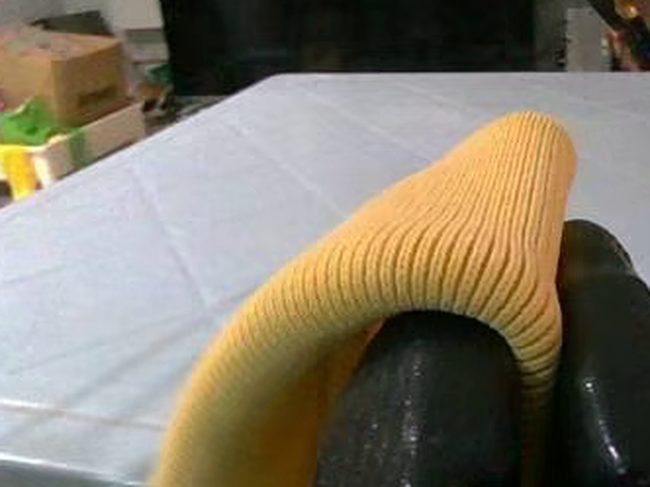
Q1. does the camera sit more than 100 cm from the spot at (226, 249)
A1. nope

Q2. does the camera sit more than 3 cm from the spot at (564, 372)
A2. yep

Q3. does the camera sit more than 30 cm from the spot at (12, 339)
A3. yep

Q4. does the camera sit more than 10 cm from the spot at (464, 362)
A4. nope

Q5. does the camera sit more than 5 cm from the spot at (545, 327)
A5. yep

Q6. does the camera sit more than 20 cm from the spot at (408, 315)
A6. nope

